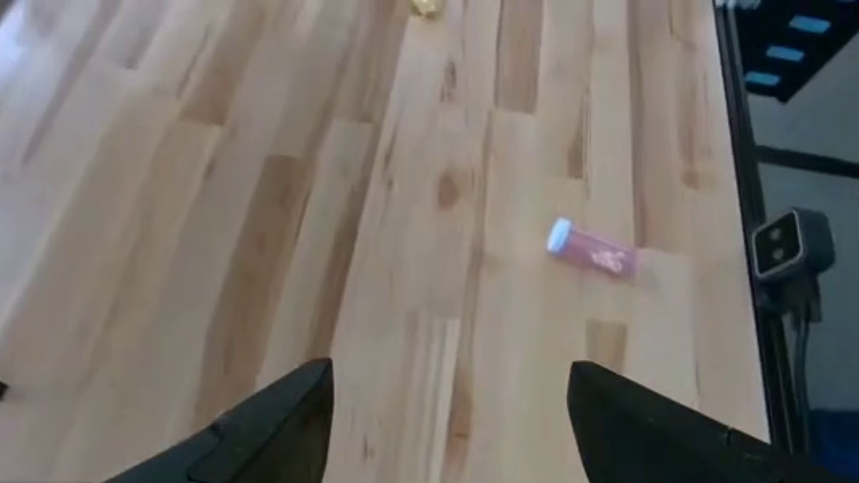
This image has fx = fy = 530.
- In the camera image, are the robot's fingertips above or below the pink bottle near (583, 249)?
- The robot's fingertips appear below the pink bottle near (583, 249) in the camera image.
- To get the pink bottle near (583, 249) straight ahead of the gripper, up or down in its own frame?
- It's down in the gripper's frame.
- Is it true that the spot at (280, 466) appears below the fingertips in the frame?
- Yes.
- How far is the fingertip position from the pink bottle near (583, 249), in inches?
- I'd put it at 13.0 in.
